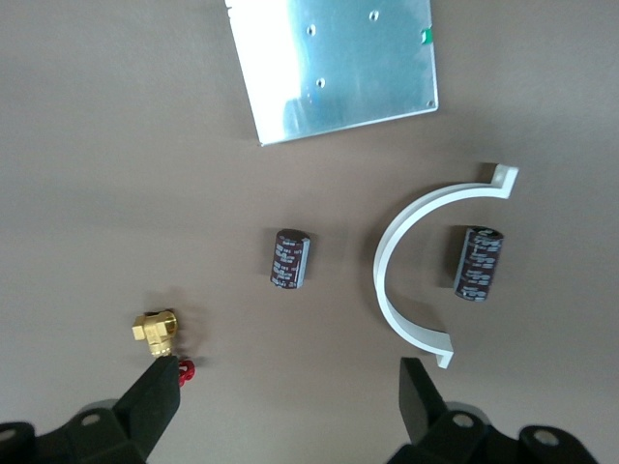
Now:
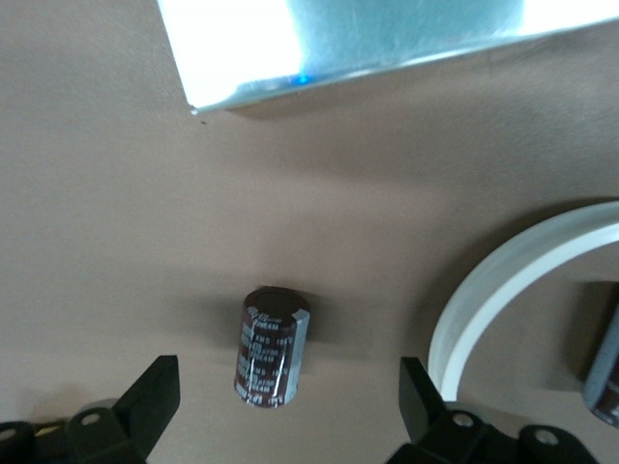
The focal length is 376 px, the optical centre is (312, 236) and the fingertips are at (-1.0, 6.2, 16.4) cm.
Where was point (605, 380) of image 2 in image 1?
[460, 275]
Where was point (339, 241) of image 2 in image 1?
[325, 204]
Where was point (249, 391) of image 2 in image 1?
[278, 279]
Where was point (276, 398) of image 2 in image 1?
[292, 284]
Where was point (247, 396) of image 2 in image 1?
[277, 283]
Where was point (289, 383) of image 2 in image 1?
[299, 275]
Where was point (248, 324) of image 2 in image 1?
[279, 244]
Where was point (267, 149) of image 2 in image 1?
[289, 158]
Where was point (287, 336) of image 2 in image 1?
[299, 249]
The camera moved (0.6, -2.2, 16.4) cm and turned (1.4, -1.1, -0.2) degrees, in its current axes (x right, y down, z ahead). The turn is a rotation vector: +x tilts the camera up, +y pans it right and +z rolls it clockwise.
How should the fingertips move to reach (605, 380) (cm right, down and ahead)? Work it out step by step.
Match in image 1: (460, 275)
Lens distortion: small
Without the rotation = (460, 275) rotated by (-1.4, 1.1, 0.2) degrees = (469, 285)
Shift in x = 469 − 605 = -136 px
Pixels from centre = 469 − 312 = 157 px
Depth = (focal length × move right − pixels from centre × move ahead) / shift = (376 × 0.6 − 157 × 16.4) / (-136) = (225.6 − 2574.8) / (-136) = -2349.2 / (-136) = 17.3 cm
Right of the camera ≈ 13.7 cm
Down from the camera ≈ 6.7 cm
Offset = (right, down, depth) − fingertips = (13.7, 6.7, 17.3) − (-1.0, 6.2, 16.4) = (14.7, 0.5, 0.9) cm
Would the fingertips close on that exact spot? no
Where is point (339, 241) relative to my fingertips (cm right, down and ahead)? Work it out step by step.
Match in image 1: (325, 204)
Lens distortion: small
Without the rotation = (325, 204) rotated by (-1.4, 1.1, 0.2) degrees = (332, 213)
Shift in y = 213 − 241 = -28 px
Pixels from centre = 213 − 236 = -23 px
Depth = (focal length × move down − pixels from centre × move ahead) / shift = (376 × (-2.2) − (-23) × 16.4) / (-28) = (-827.2 − (-377.2)) / (-28) = -450 / (-28) = 16.1 cm
Right of the camera = (x − centre x) × depth / focal length = (339 − 312) × 16.1 / 376 = 1.2 cm
Down from the camera = (y − centre y) × depth / focal length = (241 − 236) × 16.1 / 376 = 0.2 cm
Offset = (right, down, depth) − fingertips = (1.2, 0.2, 16.1) − (-1.0, 6.2, 16.4) = (2.2, -6.0, -0.3) cm
Would the fingertips close on that exact spot? no
